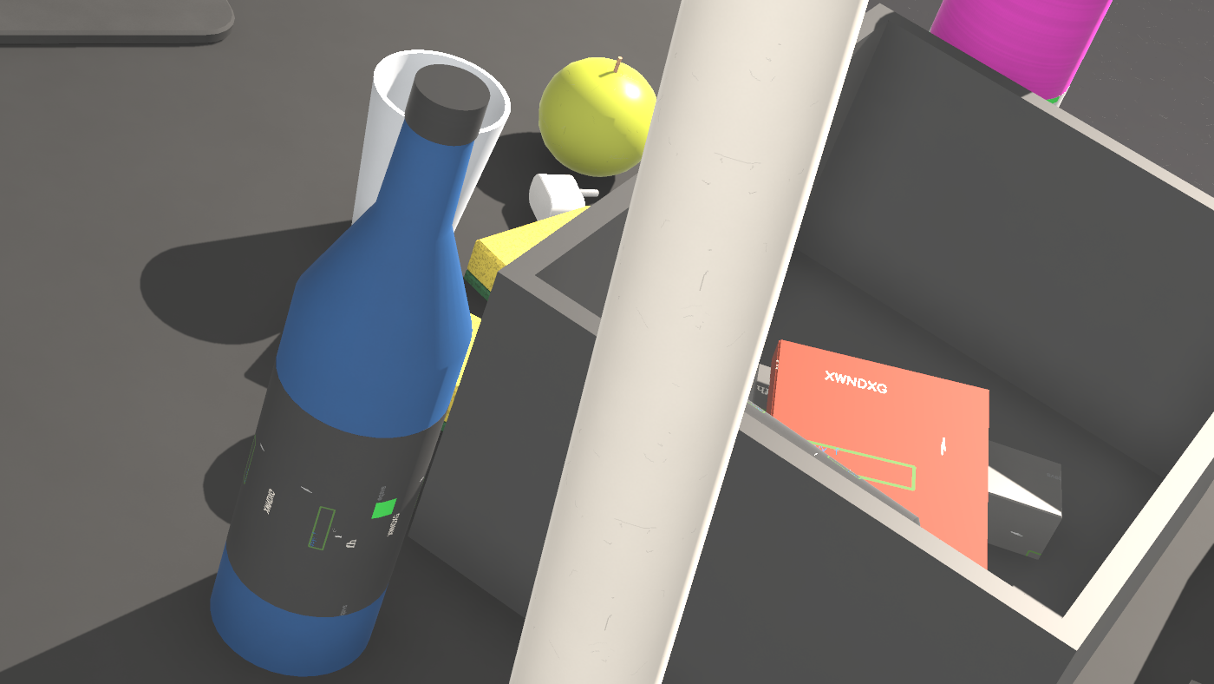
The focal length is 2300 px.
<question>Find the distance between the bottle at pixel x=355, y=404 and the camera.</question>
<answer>93.7 cm</answer>
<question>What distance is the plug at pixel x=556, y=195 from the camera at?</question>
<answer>134.6 cm</answer>
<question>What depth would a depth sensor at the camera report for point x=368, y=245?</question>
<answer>91.7 cm</answer>
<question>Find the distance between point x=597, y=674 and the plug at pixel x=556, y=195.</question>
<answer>62.1 cm</answer>
